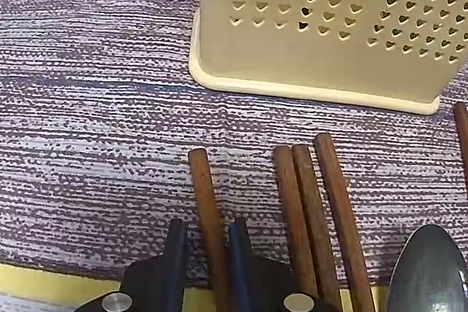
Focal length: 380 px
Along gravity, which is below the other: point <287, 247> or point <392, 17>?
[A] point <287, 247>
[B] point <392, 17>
[A] point <287, 247>
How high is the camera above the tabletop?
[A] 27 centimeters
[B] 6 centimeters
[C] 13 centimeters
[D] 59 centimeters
[C] 13 centimeters
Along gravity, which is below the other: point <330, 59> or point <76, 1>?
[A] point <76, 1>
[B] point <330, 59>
[A] point <76, 1>
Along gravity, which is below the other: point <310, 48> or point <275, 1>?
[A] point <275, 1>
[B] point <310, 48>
[B] point <310, 48>
